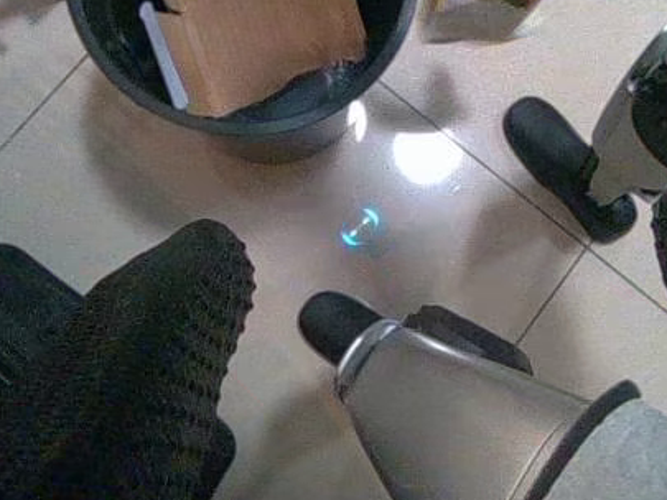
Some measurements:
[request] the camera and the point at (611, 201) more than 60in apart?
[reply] No
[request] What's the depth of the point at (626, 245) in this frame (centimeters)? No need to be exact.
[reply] I'd say 68cm.
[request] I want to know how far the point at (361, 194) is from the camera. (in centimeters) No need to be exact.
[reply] Roughly 68cm from the viewpoint.
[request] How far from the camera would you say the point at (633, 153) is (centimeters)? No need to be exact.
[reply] Approximately 47cm.
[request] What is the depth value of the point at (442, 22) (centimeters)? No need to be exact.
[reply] Approximately 51cm.
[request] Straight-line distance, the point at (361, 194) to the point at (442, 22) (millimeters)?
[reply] It comes to 214mm.
